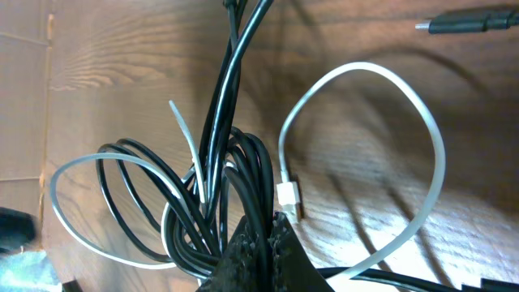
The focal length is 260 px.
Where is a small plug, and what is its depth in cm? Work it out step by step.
Pixel: (289, 199)
Endpoints: (286, 182), (292, 223)
Span in pixels = √((292 − 286)² + (223 − 182)²) = 41 px
Real span ≈ 2.6 cm
Depth = focal length × real span ÷ span in pixels = 260 × 2.6 ÷ 41 = 16.5 cm
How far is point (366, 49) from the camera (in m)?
0.14
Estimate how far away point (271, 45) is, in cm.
18.7
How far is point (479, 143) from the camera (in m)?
0.11
